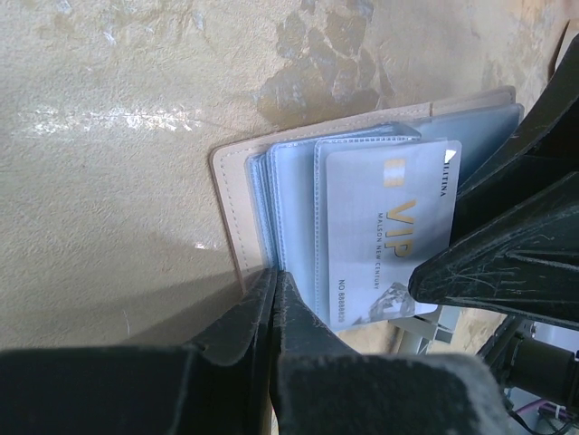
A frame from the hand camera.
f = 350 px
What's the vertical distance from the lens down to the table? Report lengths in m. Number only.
0.114
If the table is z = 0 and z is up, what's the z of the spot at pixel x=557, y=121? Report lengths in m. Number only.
0.081
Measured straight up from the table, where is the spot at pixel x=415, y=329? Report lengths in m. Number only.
0.018
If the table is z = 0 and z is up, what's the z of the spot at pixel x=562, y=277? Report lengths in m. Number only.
0.093
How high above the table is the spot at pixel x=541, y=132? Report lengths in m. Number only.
0.077
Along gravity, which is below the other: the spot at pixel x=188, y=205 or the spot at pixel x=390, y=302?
spot at pixel x=188, y=205
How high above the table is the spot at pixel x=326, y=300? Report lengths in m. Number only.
0.016
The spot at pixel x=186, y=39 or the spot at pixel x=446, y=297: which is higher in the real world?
spot at pixel x=446, y=297
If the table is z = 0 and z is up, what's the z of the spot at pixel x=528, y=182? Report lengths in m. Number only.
0.075
